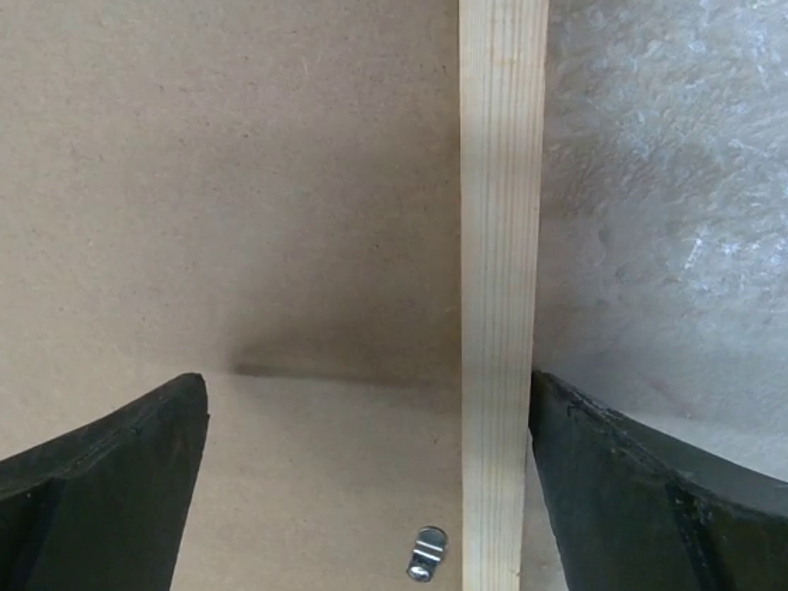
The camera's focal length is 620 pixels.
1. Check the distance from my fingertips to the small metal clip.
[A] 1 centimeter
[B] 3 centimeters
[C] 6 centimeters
[C]
